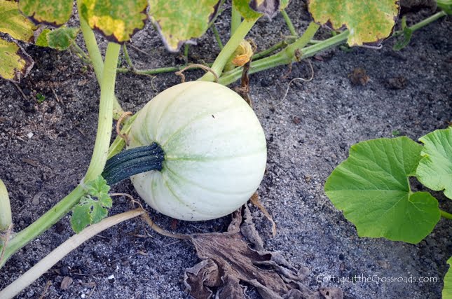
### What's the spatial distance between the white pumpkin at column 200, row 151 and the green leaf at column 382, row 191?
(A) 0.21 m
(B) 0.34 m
B

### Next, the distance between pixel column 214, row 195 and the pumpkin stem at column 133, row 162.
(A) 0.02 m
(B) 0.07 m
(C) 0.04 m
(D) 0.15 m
D

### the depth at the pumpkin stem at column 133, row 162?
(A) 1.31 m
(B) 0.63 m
A

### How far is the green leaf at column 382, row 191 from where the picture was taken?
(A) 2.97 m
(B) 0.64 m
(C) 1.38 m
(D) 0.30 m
C

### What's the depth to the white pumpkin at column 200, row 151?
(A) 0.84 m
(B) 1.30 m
B

